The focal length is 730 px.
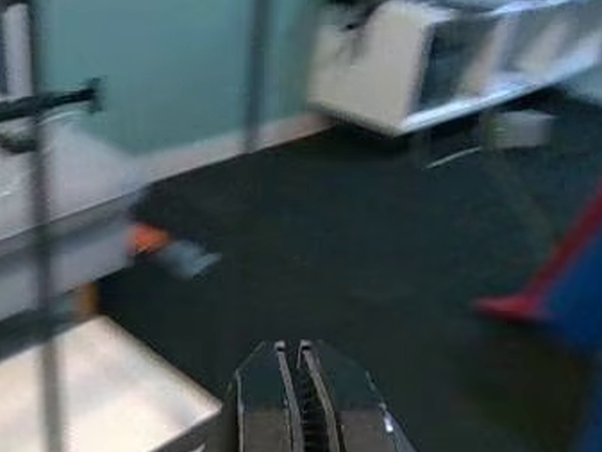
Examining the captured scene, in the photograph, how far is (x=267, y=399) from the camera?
87 millimetres

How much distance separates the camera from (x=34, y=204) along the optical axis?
70.0 centimetres

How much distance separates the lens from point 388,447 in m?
0.081

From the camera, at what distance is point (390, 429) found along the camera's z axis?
0.275 feet

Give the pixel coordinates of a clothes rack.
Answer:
(47, 338)

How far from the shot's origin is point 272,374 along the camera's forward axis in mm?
94
